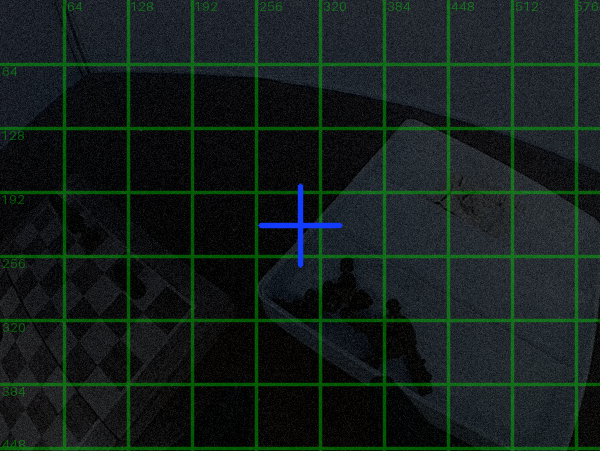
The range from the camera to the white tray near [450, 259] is twenty-eight centimetres.
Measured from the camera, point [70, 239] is twenty-seven centimetres away.
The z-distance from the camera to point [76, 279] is twenty-four centimetres.
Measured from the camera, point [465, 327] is twenty-three centimetres away.
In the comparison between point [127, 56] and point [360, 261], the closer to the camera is point [360, 261].
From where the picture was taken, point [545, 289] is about twenty-four centimetres away.
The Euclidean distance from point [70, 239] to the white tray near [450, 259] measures thirty-eight centimetres.
